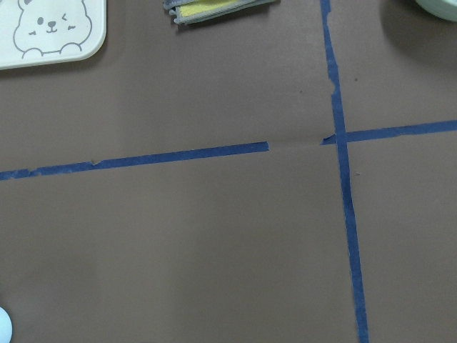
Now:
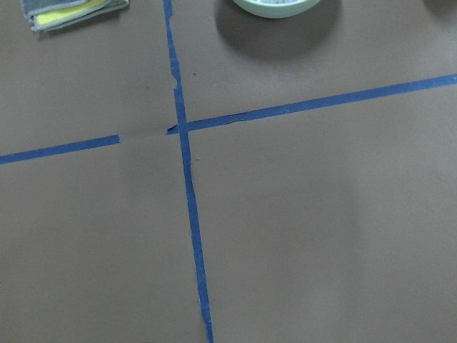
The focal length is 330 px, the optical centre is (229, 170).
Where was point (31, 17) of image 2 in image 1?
[173, 8]
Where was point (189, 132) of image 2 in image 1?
[348, 143]
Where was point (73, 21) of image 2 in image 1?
[218, 14]
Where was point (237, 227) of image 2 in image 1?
[402, 251]
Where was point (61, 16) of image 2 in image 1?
[207, 8]
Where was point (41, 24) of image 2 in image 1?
[184, 16]
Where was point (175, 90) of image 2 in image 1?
[333, 96]
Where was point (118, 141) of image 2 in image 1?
[266, 149]
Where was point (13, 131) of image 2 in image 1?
[150, 131]
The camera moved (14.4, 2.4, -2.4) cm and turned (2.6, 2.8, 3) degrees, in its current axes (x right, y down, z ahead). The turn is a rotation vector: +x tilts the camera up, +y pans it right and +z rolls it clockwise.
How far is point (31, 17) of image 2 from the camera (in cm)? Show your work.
In image 1: (173, 8)
Lens distortion: small
Without the rotation = (173, 8) rotated by (-2.6, -2.8, -3) degrees = (150, 28)
Shift in x = 150 − 31 = 119 px
Pixels from centre = 150 − 229 = -79 px
Depth = (focal length × move right − pixels from centre × move ahead) / shift = (330 × 14.4 − (-79) × (-2.4)) / 119 = (4752 − 189.6) / 119 = 4562.4 / 119 = 38.3 cm
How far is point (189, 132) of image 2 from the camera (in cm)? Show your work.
In image 1: (348, 143)
Lens distortion: small
Without the rotation = (348, 143) rotated by (-2.6, -2.8, -3) degrees = (329, 153)
Shift in x = 329 − 189 = 140 px
Pixels from centre = 329 − 229 = 100 px
Depth = (focal length × move right − pixels from centre × move ahead) / shift = (330 × 14.4 − 100 × (-2.4)) / 140 = (4752 − (-240)) / 140 = 4992 / 140 = 35.7 cm
